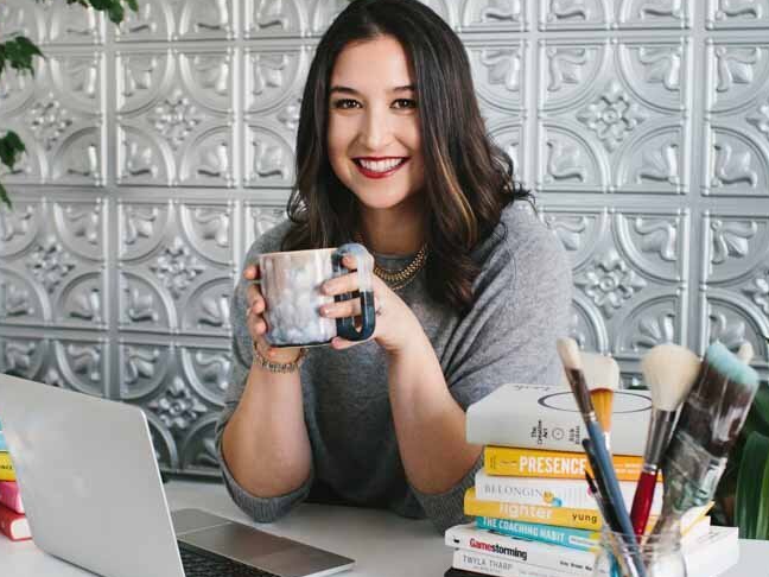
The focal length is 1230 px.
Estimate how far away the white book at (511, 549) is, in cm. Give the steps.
Opposite edges: (444, 534), (594, 564)
True span ≈ 16.0 cm
Span in the image = √((594 − 444)² + (564 − 534)²) = 153 px
Depth = focal length × true span ÷ span in the image = 1230 × 16.0 ÷ 153 = 128.6 cm
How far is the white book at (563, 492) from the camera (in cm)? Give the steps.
Opposite edges: (473, 485), (632, 497)
True span ≈ 16.9 cm
Span in the image = √((632 − 473)² + (497 − 485)²) = 159 px
Depth = focal length × true span ÷ span in the image = 1230 × 16.9 ÷ 159 = 130.7 cm
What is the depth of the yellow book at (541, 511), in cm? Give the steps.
Opposite edges: (464, 503), (601, 524)
True span ≈ 14.8 cm
Span in the image = √((601 − 464)² + (524 − 503)²) = 139 px
Depth = focal length × true span ÷ span in the image = 1230 × 14.8 ÷ 139 = 131.0 cm
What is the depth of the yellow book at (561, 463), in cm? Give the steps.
Opposite edges: (483, 460), (641, 471)
True span ≈ 16.9 cm
Span in the image = √((641 − 483)² + (471 − 460)²) = 158 px
Depth = focal length × true span ÷ span in the image = 1230 × 16.9 ÷ 158 = 131.6 cm
